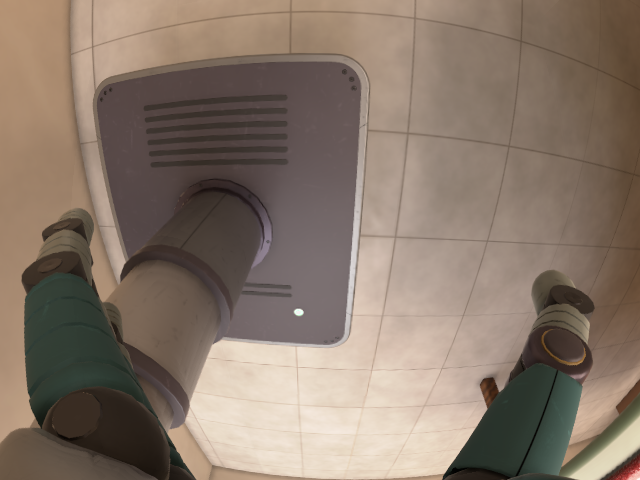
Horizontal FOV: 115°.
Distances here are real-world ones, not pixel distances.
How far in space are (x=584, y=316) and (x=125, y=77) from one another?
2.260 feet

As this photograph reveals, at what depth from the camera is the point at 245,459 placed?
1.757m

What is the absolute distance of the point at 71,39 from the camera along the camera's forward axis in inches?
24.57

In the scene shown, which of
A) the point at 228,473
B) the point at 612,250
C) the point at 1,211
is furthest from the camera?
the point at 228,473

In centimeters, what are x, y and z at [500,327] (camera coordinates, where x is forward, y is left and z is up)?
(106.0, -69.7, -33.8)

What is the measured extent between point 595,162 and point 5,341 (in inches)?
70.22

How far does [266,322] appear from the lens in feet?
2.325

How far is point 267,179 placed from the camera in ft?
1.791

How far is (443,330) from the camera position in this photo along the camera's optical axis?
1070mm

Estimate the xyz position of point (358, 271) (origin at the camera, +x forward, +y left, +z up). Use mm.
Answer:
(962, -117, -96)

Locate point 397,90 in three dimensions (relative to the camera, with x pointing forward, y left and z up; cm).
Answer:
(70.5, -19.0, 36.7)

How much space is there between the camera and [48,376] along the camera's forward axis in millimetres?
49

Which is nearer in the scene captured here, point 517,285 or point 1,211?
point 1,211

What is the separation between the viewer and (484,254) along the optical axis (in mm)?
911

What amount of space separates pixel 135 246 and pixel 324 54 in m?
0.552

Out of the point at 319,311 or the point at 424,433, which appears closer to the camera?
the point at 319,311

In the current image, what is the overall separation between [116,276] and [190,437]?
1231 mm

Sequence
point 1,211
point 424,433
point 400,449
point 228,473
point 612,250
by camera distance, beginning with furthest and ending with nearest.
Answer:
point 228,473 > point 400,449 > point 424,433 > point 612,250 > point 1,211

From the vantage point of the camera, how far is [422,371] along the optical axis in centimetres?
118.7

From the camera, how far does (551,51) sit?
59.8cm

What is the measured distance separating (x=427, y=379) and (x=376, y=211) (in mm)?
817

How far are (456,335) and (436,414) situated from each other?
596mm

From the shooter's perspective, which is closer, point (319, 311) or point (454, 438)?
point (319, 311)
